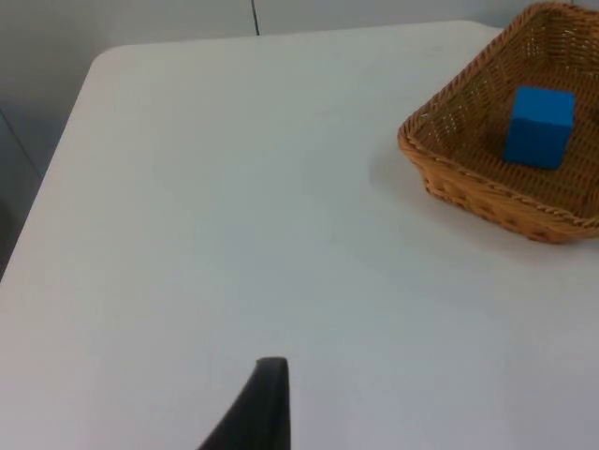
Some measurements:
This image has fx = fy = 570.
What is the depth value of the surface at (456, 115)?
A. 0.55 m
B. 0.29 m
A
How much is the distance from the surface at (428, 146) to the surface at (47, 40)?
A. 0.54 m
B. 1.06 m
C. 0.28 m
A
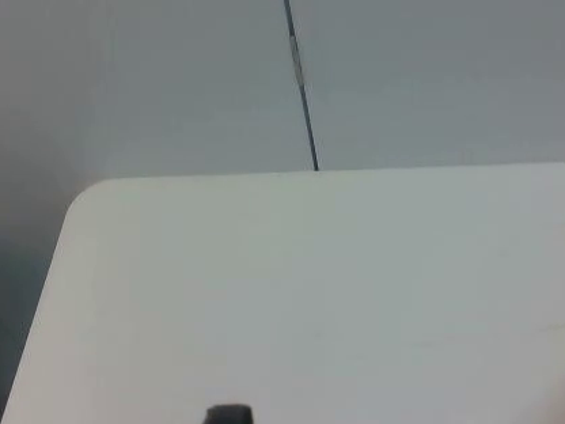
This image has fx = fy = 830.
What is the depth value of the surface at (46, 290)?
A. 0.68 m
B. 1.23 m
A
How much is the distance from the surface at (75, 21) to the surface at (273, 345)?
A. 0.45 m
B. 0.17 m
C. 0.28 m
D. 0.72 m
C
